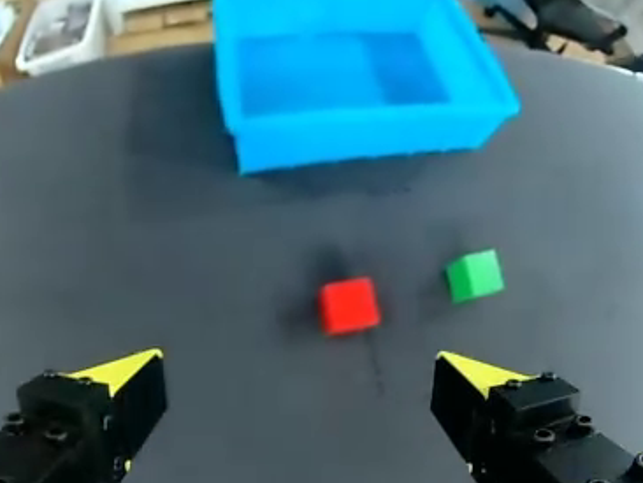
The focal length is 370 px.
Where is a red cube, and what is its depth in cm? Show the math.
Position in the image: (346, 301)
Endpoints: (322, 311), (375, 301)
Size in pixels = √((375 - 322)² + (311 - 301)²) = 54 px
Real size ≈ 3.5 cm
Distance from the camera = focal length × real size / size in pixels = 370 × 3.5 / 54 = 24.0 cm
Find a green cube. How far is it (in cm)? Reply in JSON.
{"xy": [476, 273], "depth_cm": 24.3}
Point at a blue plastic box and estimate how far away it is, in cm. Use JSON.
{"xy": [339, 67], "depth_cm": 32.9}
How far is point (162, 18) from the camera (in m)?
1.244
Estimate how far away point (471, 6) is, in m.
1.500
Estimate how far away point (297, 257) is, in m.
0.265
